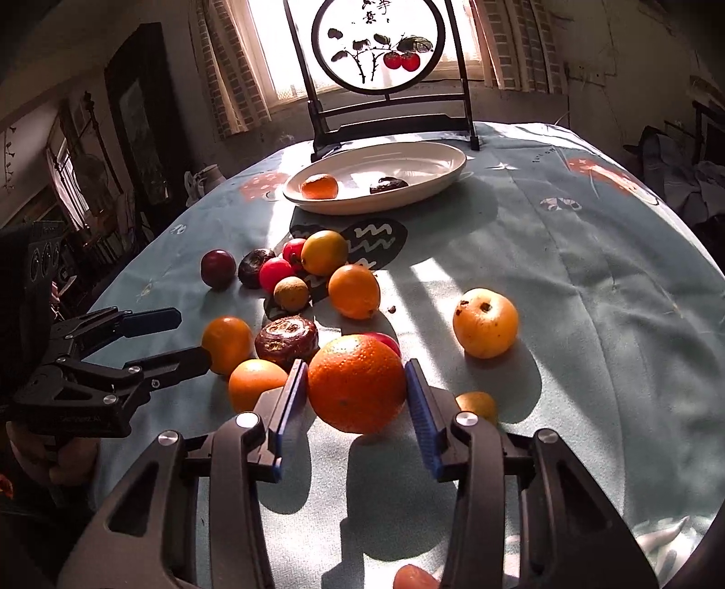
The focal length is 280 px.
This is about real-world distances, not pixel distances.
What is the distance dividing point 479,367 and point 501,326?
3.0 cm

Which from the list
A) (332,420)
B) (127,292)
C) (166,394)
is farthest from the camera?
(127,292)

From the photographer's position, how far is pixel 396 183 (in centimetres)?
29.0

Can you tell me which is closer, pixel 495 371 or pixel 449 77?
pixel 495 371

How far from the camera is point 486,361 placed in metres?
0.147

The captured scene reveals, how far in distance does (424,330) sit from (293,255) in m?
0.133

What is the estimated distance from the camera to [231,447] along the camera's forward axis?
0.207ft

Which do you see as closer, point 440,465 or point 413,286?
point 440,465

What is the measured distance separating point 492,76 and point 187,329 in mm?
1175

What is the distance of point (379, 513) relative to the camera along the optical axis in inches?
3.85

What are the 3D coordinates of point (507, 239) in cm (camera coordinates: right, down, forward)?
(13.0, -4.9, 22.3)

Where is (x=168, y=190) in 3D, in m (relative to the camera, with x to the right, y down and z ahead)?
(-1.198, -0.647, 1.345)

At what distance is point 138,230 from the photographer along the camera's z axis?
4.849 ft

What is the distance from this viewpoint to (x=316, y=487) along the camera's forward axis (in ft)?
0.373

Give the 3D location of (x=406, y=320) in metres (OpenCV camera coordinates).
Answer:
(0.030, 0.018, 0.187)

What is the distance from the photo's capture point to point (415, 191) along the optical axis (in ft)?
0.875

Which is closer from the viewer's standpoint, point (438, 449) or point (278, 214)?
point (438, 449)

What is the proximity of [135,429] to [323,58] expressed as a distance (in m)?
0.734

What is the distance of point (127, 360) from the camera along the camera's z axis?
0.213 metres

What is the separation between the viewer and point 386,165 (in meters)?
0.421

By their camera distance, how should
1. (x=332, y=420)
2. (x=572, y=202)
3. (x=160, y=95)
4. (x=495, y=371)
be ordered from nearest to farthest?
(x=332, y=420) → (x=495, y=371) → (x=572, y=202) → (x=160, y=95)

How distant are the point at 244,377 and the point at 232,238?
0.903ft

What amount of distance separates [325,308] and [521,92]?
1.204 meters
